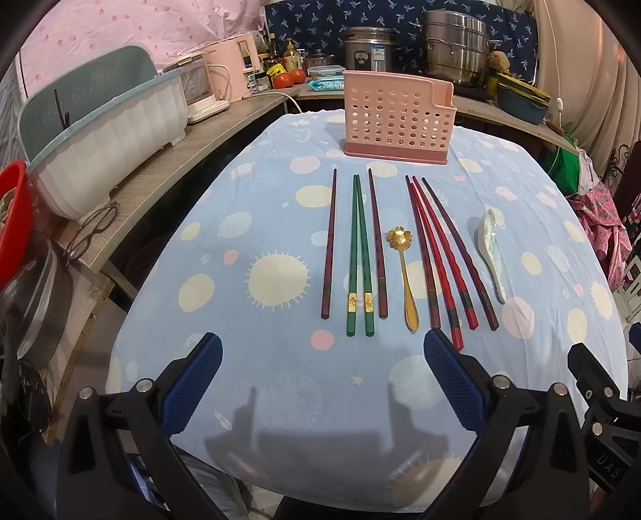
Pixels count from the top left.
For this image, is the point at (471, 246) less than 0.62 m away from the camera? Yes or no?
yes
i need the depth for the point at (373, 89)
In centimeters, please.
approximately 29.9 cm
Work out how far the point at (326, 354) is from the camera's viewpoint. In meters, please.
approximately 0.193 m
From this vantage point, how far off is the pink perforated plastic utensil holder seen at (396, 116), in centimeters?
approximately 32.3 cm
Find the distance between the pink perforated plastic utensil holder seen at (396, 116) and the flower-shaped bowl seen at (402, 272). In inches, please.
approximately 9.9 in
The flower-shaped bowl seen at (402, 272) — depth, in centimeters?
approximately 23.8 cm
